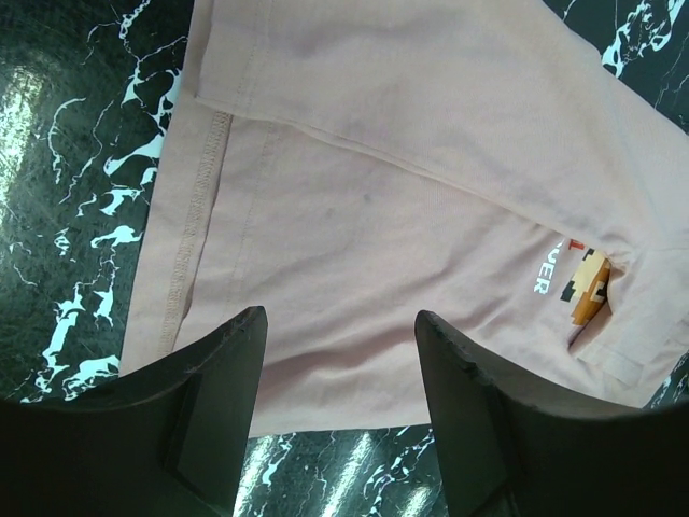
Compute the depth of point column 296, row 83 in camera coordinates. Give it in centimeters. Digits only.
21.4

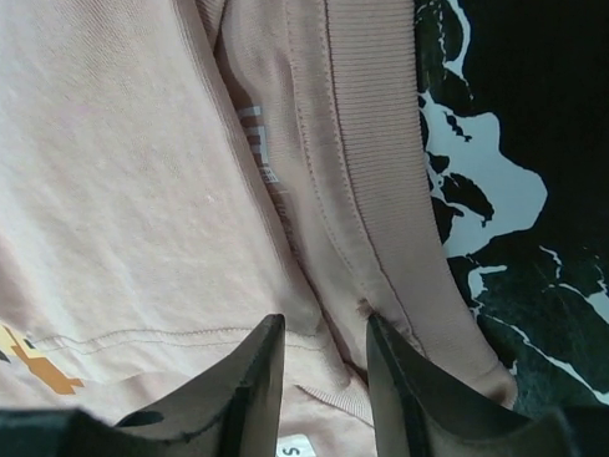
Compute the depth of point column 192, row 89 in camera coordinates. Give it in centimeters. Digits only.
12.3

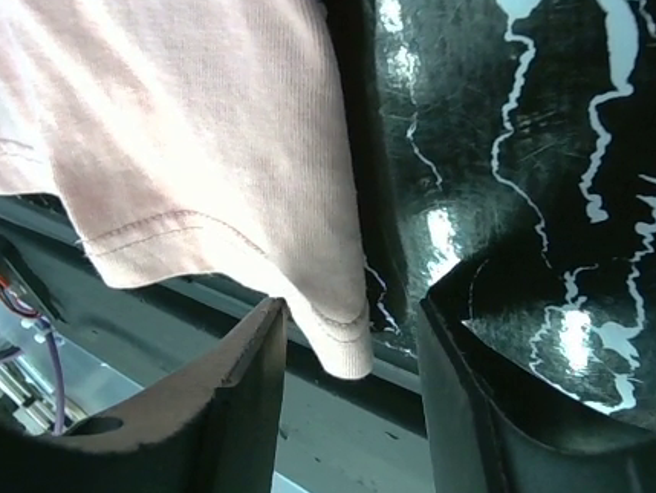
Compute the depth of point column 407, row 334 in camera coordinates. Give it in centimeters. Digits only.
16.4

